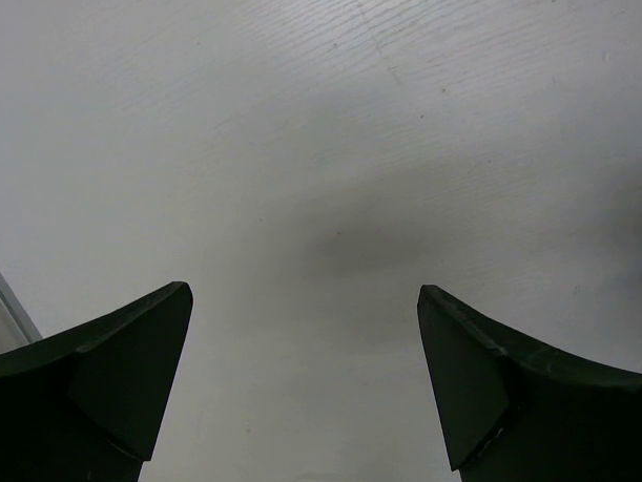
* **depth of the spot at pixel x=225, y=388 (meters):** 0.369
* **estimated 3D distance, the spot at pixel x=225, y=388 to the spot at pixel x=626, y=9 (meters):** 0.389
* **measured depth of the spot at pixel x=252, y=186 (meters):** 0.296
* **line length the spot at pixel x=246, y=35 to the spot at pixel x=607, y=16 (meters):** 0.208
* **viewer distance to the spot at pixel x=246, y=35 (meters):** 0.259
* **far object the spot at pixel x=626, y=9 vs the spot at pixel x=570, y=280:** spot at pixel x=570, y=280
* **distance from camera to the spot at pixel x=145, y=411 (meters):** 0.113
